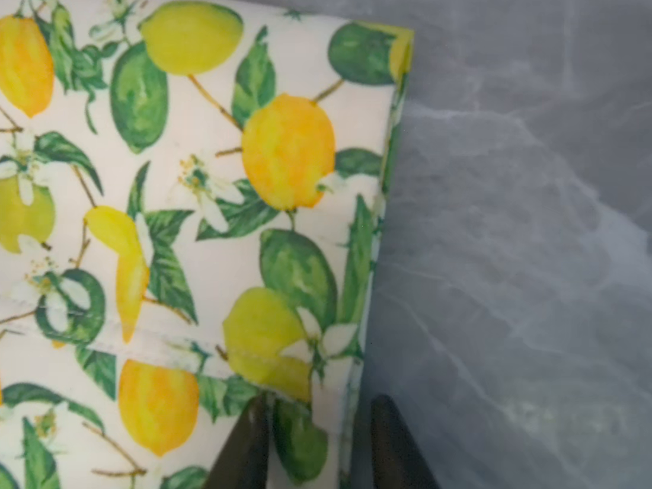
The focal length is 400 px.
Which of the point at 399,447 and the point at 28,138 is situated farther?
the point at 28,138

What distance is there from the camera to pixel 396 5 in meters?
0.10

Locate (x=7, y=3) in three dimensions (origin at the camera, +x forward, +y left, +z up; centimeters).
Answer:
(9.6, 8.4, 5.9)

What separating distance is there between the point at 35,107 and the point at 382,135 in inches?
3.57

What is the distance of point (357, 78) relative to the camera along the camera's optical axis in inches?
3.07

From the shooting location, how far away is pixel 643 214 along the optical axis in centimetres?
9.5

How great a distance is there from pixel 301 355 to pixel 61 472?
0.220 ft

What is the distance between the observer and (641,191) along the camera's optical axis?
95 millimetres

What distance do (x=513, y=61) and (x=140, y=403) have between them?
121 millimetres

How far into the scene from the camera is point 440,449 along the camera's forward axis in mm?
103

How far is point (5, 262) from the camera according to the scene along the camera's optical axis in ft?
0.35

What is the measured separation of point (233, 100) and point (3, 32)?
0.07 metres

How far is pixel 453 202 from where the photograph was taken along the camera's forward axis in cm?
10.1

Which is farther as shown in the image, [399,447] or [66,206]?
[66,206]

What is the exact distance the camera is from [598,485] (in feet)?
0.32

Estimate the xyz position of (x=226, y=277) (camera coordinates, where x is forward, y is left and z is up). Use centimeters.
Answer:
(9.2, 2.3, -0.6)

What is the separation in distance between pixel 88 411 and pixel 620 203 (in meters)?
0.14

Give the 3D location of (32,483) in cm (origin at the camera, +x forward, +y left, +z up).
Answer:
(10.5, 7.2, -5.4)

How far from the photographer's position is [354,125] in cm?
7.8

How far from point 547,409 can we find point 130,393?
9.8 centimetres
